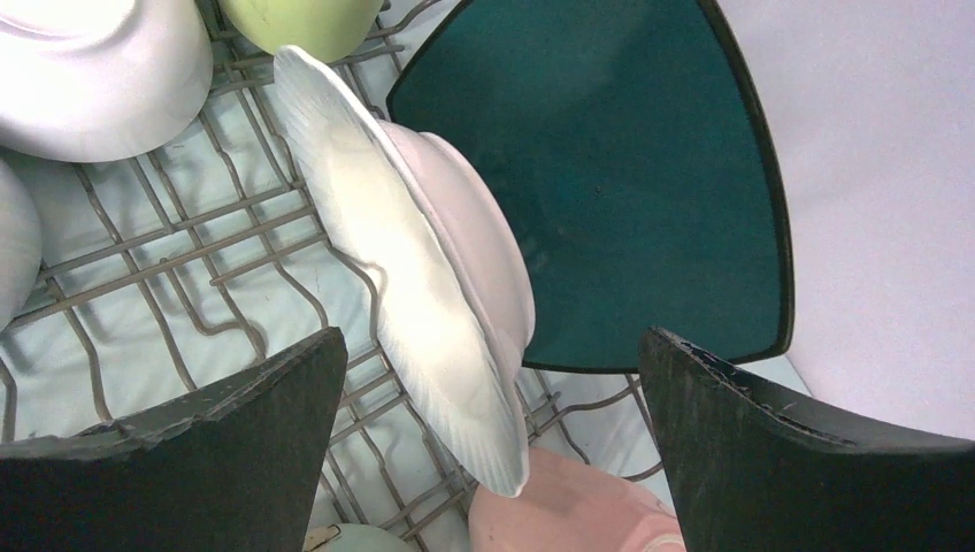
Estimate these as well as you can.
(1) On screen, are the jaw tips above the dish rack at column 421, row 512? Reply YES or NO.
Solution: YES.
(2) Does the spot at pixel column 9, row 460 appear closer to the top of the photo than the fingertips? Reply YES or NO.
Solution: NO.
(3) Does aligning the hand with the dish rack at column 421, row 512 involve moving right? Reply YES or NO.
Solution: NO.
